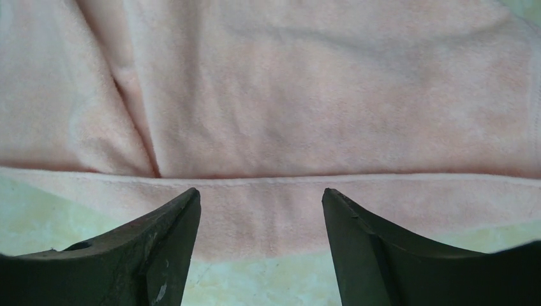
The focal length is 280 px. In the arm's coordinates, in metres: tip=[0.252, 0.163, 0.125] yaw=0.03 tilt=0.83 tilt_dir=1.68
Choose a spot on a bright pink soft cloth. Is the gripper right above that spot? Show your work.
Bright pink soft cloth: at (259, 101)
Where the gripper would land: (276, 171)
Offset right in the image ~ -0.015 m
Offset up in the image ~ 0.064 m
Image right, in the arm's axes = (cos(yaw), sin(yaw)) = (cos(0.03), sin(0.03)) = (1.000, 0.030)
Image up, in the arm's axes = (-sin(yaw), cos(yaw)) = (-0.030, 1.000)
Move = offset right * image right + offset up * image up = -0.015 * (1.000, 0.030) + 0.064 * (-0.030, 1.000) = (-0.017, 0.064) m
New position = tip + move = (0.252, 0.163) + (-0.017, 0.064) = (0.235, 0.227) m
Length of the move = sqrt((-0.017)**2 + 0.064**2) = 0.066 m
Lined up (within 0.02 m)? 0.066 >= 0.02, so no
